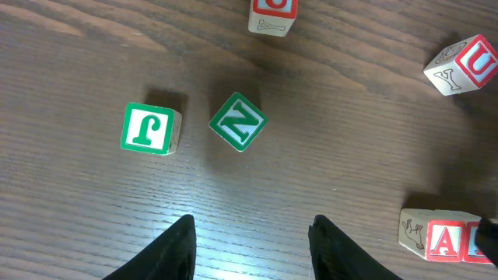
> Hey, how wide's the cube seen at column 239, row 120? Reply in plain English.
The cube seen at column 239, row 120 measures 1.1 in across.
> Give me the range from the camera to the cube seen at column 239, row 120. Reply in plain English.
Judging by eye, the cube seen at column 239, row 120 is 6.5 in from the camera.
